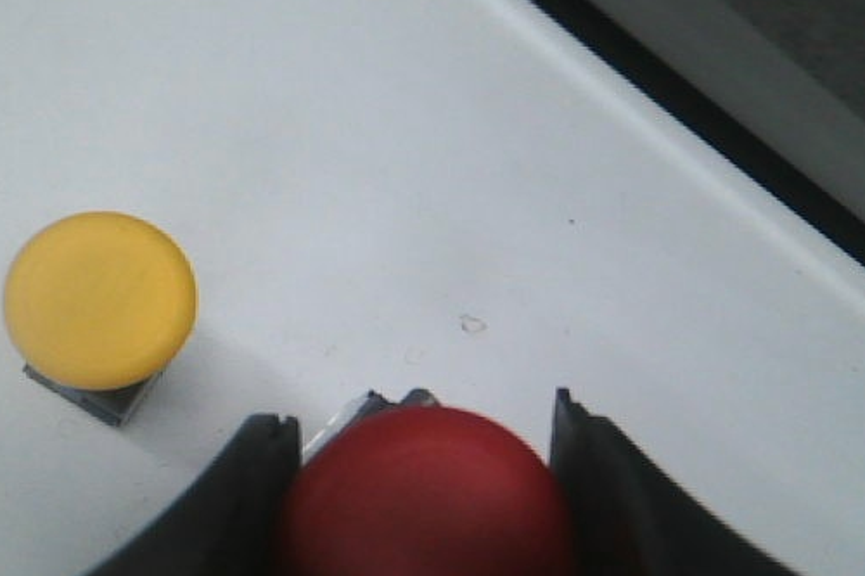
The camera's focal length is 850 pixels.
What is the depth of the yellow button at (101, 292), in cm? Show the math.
True size ≈ 3.7 cm
Edges: (101, 213), (101, 388)
Size in pixels = 388 - 213 = 175 px
Depth = focal length × true size / size in pixels = 850 × 3.7 / 175 = 18.0 cm
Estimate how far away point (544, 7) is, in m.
0.319
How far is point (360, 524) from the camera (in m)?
0.103
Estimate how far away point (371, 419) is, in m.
0.114
